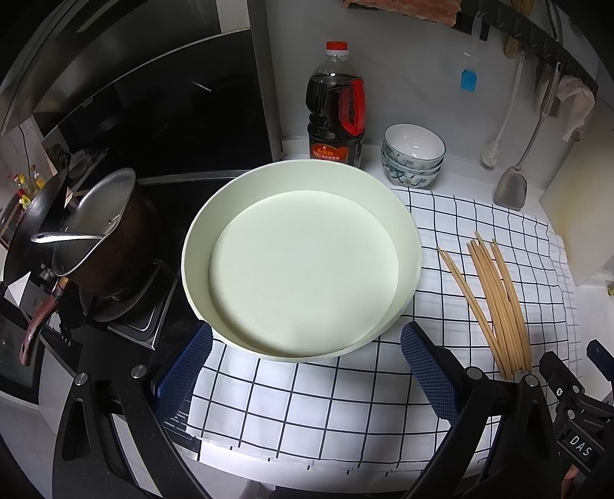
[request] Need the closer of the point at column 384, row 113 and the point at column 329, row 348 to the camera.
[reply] the point at column 329, row 348
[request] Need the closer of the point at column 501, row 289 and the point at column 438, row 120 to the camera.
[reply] the point at column 501, row 289
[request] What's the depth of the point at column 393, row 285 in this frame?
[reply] 0.287 m
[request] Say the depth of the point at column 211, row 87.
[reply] 0.297 m
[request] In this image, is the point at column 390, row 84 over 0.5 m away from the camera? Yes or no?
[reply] no
